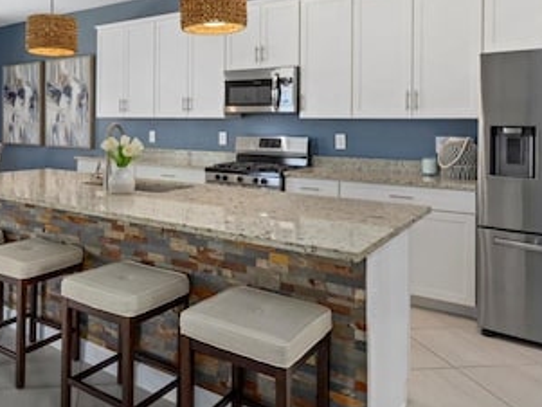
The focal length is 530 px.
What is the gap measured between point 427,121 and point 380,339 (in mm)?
2468

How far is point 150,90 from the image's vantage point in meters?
5.05

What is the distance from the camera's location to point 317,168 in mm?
4557

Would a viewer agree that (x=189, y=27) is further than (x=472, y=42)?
No

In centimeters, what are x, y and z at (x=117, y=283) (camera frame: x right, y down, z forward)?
(-62, 32, 211)

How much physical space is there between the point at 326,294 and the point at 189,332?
0.54 meters

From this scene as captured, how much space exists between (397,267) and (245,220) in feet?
2.20

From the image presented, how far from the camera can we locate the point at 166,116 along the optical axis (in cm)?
503

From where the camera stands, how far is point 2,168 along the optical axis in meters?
6.79

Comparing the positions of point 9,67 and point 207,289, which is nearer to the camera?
point 207,289

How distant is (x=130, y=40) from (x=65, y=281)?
11.7 ft

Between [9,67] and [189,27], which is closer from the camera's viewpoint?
[189,27]

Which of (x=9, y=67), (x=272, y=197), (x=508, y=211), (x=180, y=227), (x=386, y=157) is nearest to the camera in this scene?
(x=180, y=227)

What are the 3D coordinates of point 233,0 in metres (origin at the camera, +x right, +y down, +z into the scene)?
(-0.17, -0.90, 2.29)

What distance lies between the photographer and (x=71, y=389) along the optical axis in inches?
92.6

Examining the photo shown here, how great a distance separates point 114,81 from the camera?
17.3 ft

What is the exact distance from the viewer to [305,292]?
2.14 meters

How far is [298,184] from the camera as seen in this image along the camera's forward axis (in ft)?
13.6

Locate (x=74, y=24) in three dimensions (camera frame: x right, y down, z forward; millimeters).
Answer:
(-1120, -1026, 2801)

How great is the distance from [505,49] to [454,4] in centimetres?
43

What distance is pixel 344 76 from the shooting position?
4166mm

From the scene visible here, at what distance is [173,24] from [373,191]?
2.42m

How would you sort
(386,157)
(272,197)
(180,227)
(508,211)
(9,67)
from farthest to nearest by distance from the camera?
(9,67) > (386,157) > (508,211) > (272,197) > (180,227)
